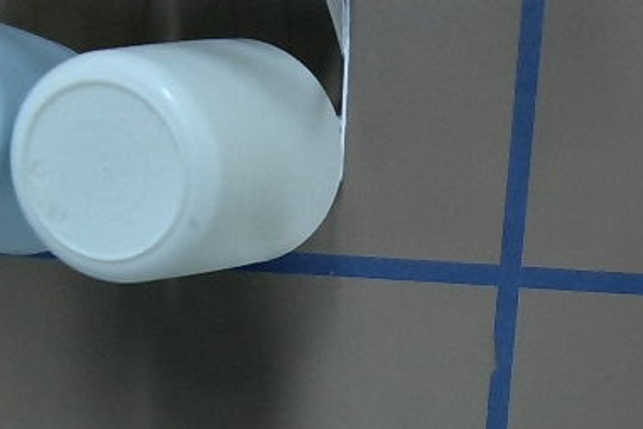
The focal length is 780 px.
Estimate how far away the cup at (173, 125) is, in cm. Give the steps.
Real size ≈ 5.9 cm
Edge pixels: (164, 45), (190, 273)
Size in the image = sqrt((190 - 164)^2 + (273 - 45)^2) = 229 px
Depth = focal length * real size / size in the image = 780 * 5.9 / 229 = 20.1 cm
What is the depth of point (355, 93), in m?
0.35
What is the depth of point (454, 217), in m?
0.35
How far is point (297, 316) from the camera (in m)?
0.36
